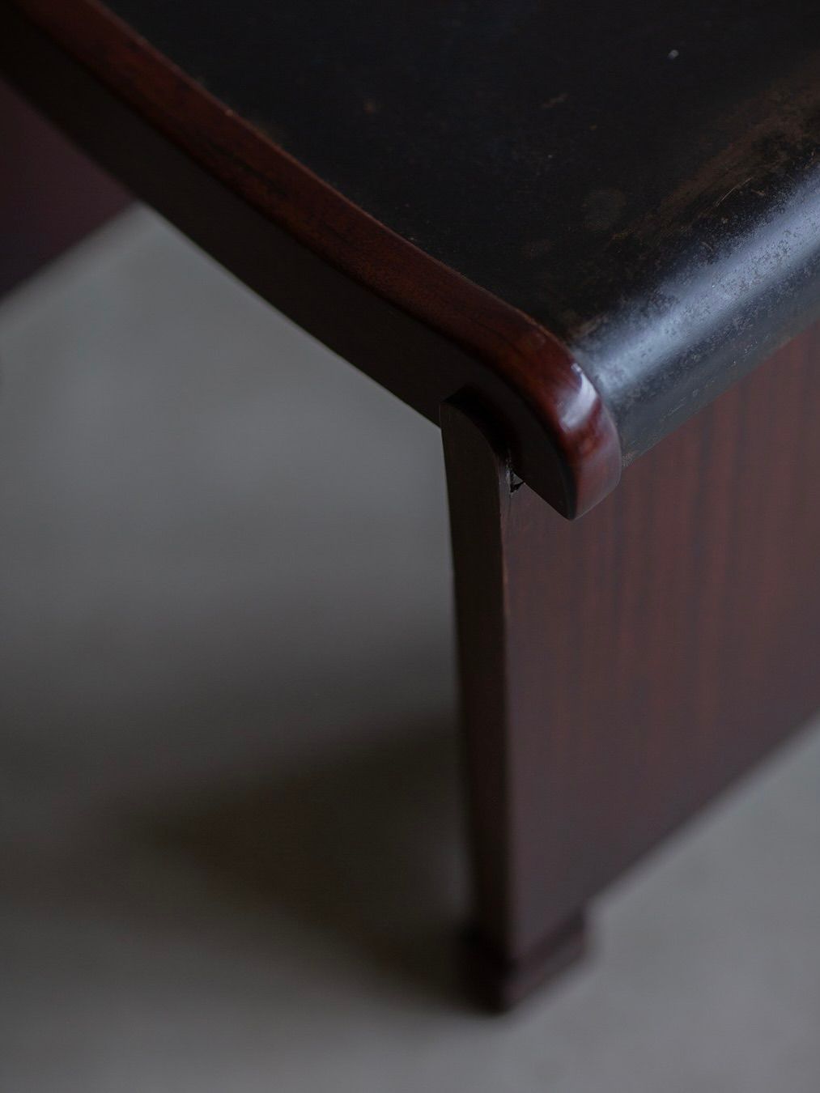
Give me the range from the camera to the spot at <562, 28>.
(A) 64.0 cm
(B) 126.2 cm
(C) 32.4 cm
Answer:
A
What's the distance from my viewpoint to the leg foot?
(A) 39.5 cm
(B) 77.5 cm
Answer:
B
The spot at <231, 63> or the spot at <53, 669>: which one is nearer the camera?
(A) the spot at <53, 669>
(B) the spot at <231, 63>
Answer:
B
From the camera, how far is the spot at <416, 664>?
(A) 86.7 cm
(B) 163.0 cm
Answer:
A
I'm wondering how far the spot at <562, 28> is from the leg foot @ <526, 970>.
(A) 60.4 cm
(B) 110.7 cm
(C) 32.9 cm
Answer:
C
